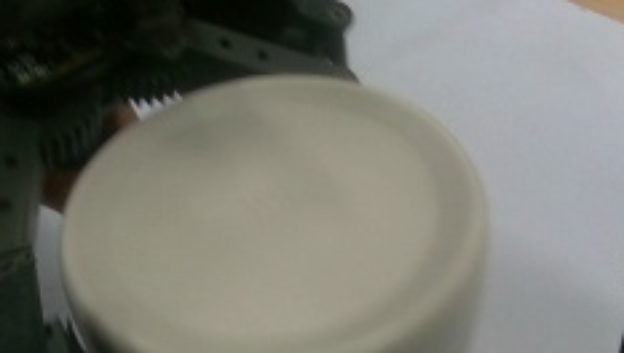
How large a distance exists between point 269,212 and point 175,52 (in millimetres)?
52

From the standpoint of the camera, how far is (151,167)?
12.2 centimetres

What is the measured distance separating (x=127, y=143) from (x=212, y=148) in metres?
0.019

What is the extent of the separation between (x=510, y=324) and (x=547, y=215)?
7.7 centimetres

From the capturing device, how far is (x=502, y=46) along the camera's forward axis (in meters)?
0.445

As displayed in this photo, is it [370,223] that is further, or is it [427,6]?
[427,6]

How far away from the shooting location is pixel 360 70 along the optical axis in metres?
0.434

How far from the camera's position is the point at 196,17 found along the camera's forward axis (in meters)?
0.160

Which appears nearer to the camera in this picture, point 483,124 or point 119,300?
point 119,300

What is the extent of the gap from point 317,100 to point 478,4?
1.323 feet

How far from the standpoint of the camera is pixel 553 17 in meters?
0.472

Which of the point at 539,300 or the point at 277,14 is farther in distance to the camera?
the point at 539,300

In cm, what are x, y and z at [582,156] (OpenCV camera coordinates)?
(15.6, -1.1, 34.8)

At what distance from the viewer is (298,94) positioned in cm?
13.8

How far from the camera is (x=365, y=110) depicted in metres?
0.134

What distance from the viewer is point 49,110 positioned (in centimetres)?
13.1

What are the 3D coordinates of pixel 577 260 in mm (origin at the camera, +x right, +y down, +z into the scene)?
(130, 42, 290)
